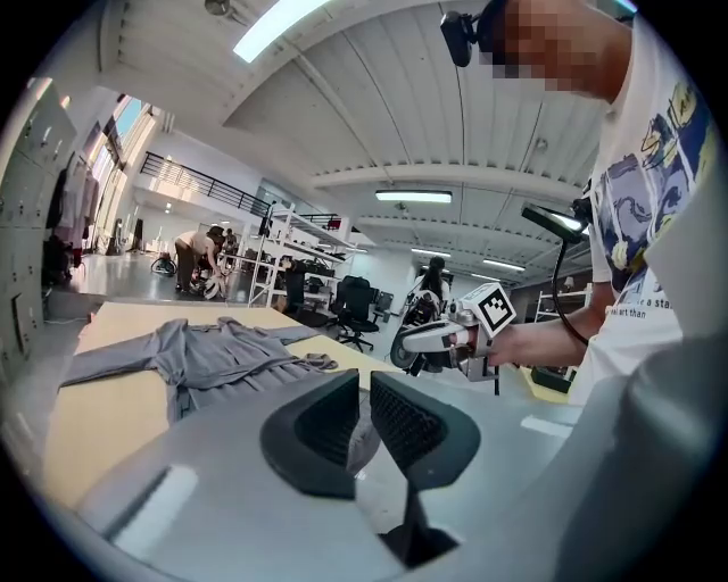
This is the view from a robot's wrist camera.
I'm trying to tell which is farther from the camera, the surface at 473,173 or the surface at 328,191.
Answer:
the surface at 328,191
Between the surface at 375,139 and the surface at 328,191, what's the distance?
Answer:
approx. 6.1 feet
What distance separates the surface at 397,154 from the camera?
Answer:
approx. 6.3 feet
how far is it the surface at 322,151 to the surface at 397,154
Answer:
approx. 3.8 feet
The surface at 320,294 is further than the surface at 375,139 by how much?
Answer:
approx. 5.3 feet
I'm wondering how far the surface at 320,294 is from the surface at 473,173.
Answer:
approx. 10.5 feet
The surface at 470,155 or the surface at 322,151: which one is nearer the camera?
Answer:
the surface at 470,155
